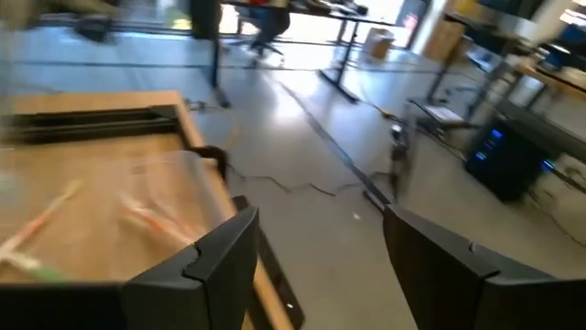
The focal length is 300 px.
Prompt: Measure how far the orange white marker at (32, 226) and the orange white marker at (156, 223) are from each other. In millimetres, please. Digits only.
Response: 162

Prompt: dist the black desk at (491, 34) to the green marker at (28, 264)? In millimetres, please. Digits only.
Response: 3023

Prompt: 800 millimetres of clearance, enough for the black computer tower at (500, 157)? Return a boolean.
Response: true

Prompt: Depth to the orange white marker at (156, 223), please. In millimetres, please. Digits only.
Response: 399

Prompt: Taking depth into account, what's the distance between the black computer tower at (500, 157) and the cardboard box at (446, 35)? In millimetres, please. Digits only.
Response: 3626

